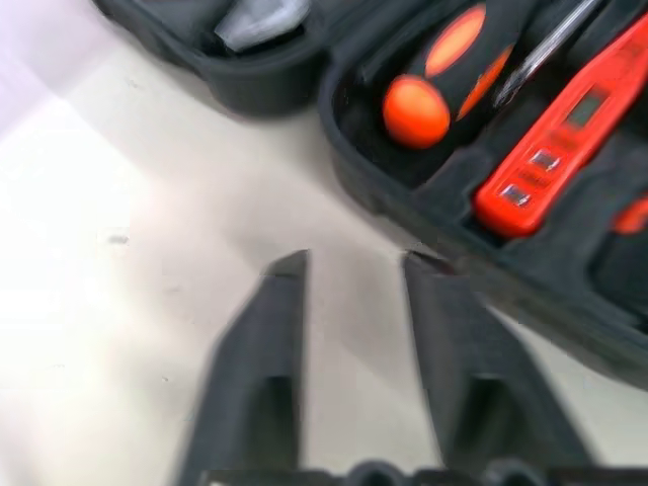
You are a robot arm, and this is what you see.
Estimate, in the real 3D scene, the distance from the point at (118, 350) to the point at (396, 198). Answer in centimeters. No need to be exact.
9 centimeters.
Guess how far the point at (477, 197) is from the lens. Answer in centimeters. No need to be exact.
11 centimeters.
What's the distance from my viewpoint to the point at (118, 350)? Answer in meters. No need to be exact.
0.12 meters.
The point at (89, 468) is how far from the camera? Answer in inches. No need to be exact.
4 inches.
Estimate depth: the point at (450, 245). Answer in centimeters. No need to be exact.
10 centimeters.
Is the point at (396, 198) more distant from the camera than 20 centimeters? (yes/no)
No.
